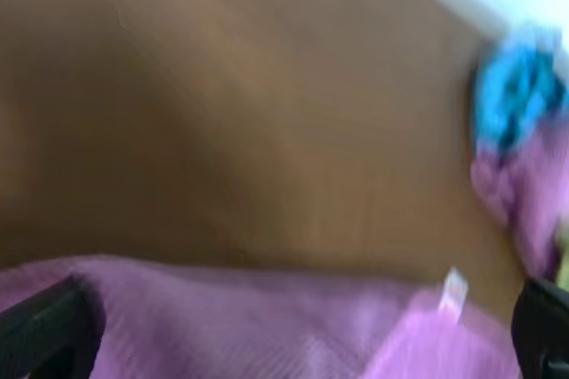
Which way is the purple cloth located at (x=214, y=328) from the fingertips, left or right, and how far (centimetres)? No need to be exact. Count right as positive.
-4
In the gripper frame, how far must I translate up or down so I'm aligned with the purple cloth located at (x=214, y=328) (centimetres)? No need to be exact. Count up as positive.
-7
How far in front of the tool tip does the purple cloth located at (x=214, y=328) sit along the gripper's pointing direction, ignoring sideways offset (centimetres)? No need to be exact.
6
